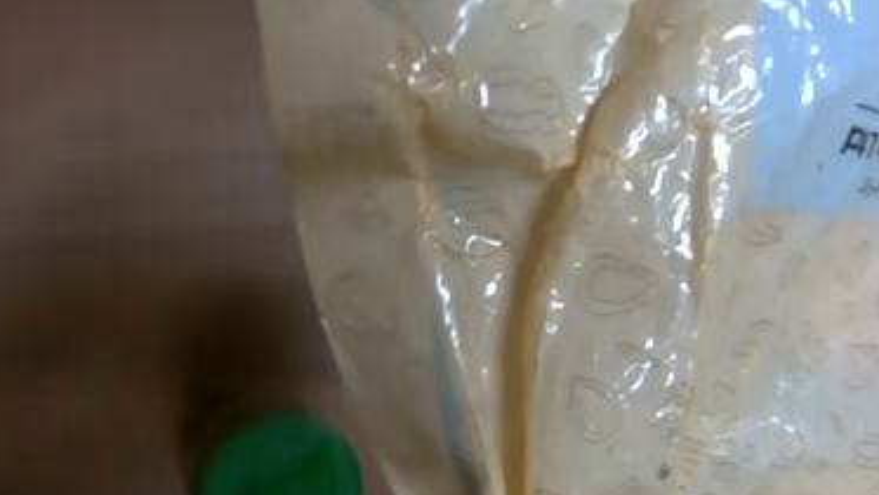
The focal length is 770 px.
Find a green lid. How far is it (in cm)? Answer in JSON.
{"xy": [281, 474], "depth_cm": 31.6}
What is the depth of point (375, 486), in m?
0.420
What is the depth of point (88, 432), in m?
0.356
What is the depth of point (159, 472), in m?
0.370
